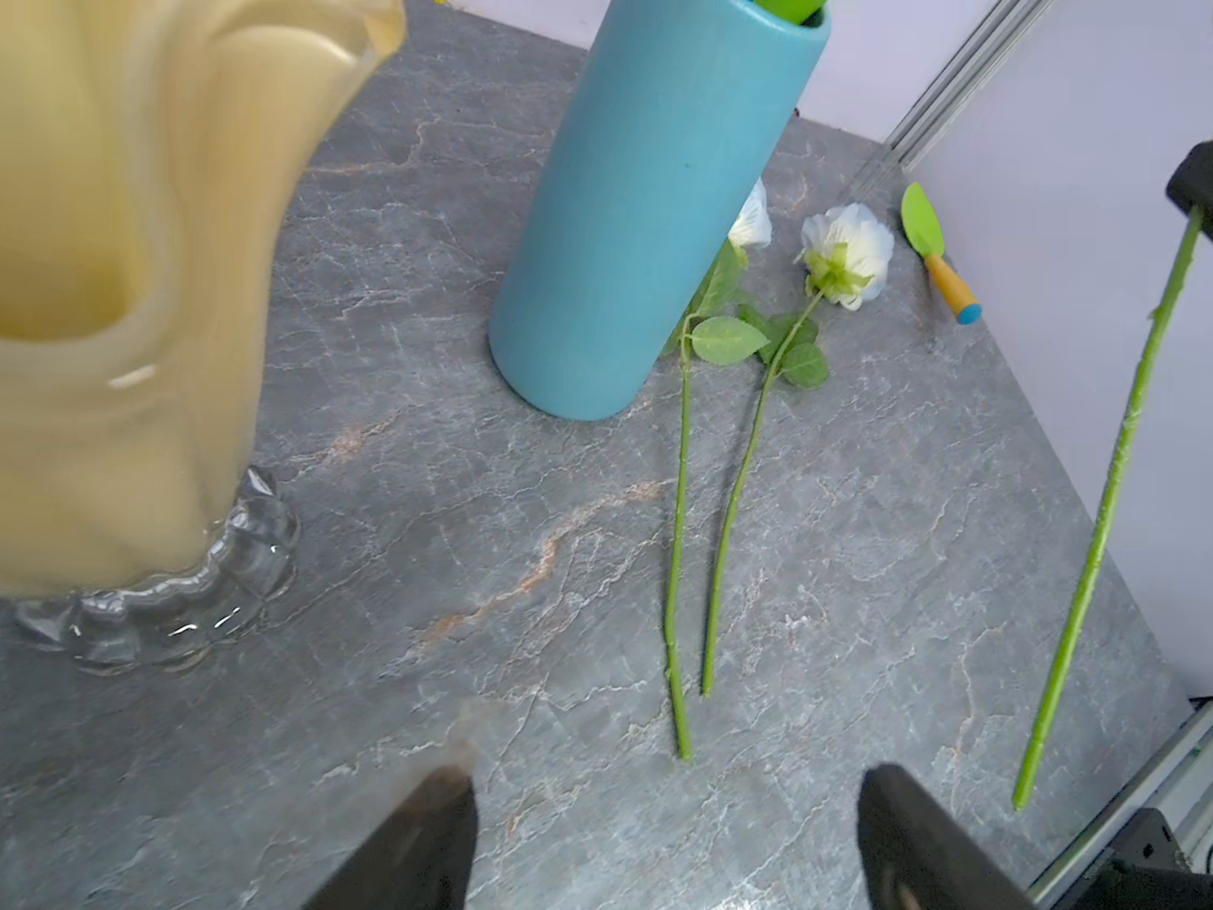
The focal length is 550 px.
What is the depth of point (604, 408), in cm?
33.4
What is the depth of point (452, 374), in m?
0.319
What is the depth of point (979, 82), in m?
0.674
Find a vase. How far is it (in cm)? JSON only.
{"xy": [697, 69], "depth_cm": 18.4}
